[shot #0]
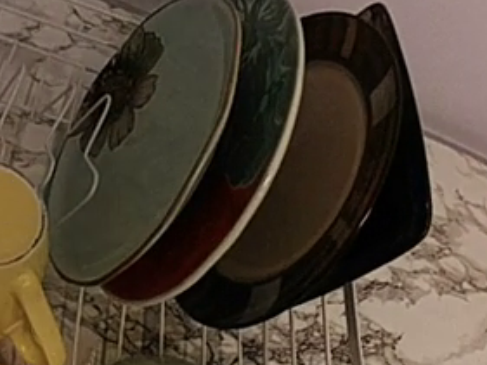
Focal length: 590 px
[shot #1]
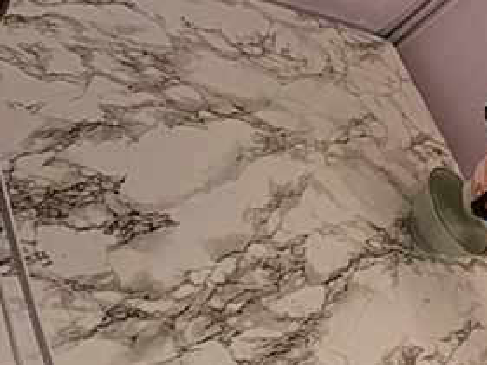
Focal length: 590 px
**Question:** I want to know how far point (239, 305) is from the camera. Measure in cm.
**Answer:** 47.7 centimeters

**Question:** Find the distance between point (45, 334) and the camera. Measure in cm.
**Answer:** 36.2 centimeters

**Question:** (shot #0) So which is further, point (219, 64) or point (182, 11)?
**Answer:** point (182, 11)

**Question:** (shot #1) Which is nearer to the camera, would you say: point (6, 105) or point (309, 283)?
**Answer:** point (6, 105)

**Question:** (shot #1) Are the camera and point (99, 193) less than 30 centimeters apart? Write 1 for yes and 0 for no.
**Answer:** 0

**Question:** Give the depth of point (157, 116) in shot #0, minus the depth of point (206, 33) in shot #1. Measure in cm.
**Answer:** -31.9 centimeters

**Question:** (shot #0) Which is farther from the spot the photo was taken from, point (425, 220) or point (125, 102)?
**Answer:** point (125, 102)

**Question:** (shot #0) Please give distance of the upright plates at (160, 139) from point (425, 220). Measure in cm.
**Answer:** 14.7 centimeters

